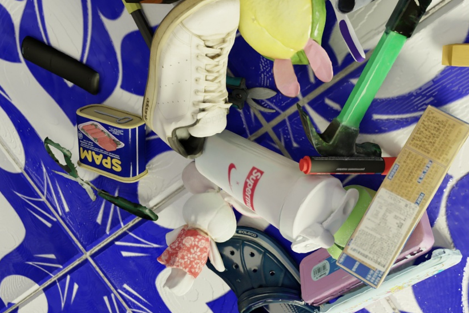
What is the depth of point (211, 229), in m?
0.70
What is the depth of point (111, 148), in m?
0.79
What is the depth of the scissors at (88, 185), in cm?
83.9
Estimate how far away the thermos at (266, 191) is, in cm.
67.3
